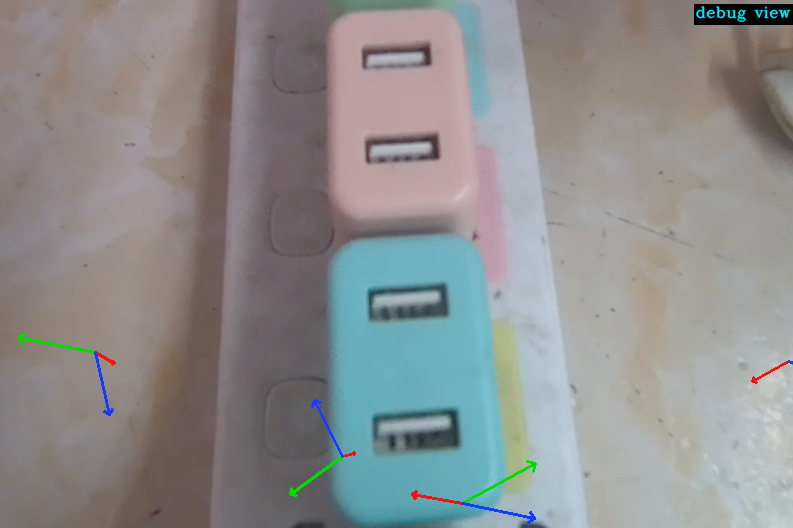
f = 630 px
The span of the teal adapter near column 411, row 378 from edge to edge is 1.0 inches.
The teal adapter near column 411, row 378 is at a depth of 3.7 inches.
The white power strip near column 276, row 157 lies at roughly 6.1 inches from the camera.
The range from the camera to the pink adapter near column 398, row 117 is 4.3 inches.
